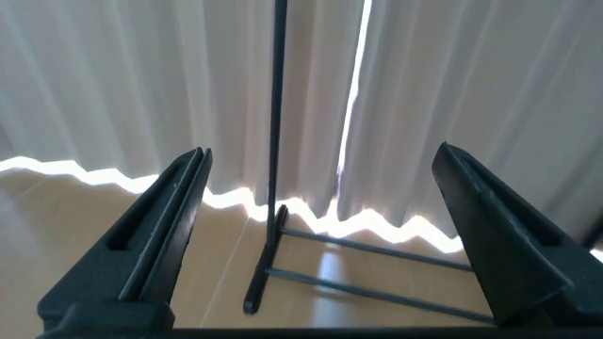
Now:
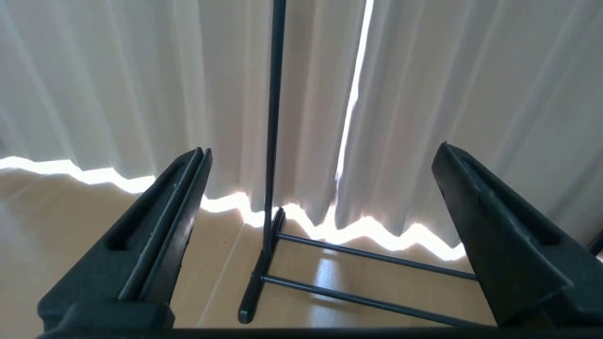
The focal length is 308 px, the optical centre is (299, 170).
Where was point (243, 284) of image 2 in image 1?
[248, 278]
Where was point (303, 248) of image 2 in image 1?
[306, 242]
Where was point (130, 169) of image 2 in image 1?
[134, 169]
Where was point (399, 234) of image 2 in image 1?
[399, 226]
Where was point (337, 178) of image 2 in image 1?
[339, 172]
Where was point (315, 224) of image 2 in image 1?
[317, 217]
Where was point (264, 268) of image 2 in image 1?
[268, 262]
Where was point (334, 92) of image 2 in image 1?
[334, 89]
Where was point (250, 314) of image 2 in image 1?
[254, 307]
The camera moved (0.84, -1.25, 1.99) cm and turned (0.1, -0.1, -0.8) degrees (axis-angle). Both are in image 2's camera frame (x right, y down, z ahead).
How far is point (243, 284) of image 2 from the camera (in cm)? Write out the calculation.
Match in image 1: (248, 278)
Lens distortion: small
With the camera's turn undone = (248, 278) rotated by (-0.1, 0.1, 0.8) degrees = (247, 278)
Shift in y = 278 − 284 = -6 px, too small to triangulate
Depth ≈ 89.3 cm
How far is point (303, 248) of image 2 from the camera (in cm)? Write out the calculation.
Match in image 1: (306, 242)
Lens distortion: small
With the camera's turn undone = (306, 242) rotated by (-0.1, 0.1, 0.8) degrees = (306, 243)
Shift in y = 243 − 248 = -5 px, too small to triangulate
Depth ≈ 100.8 cm
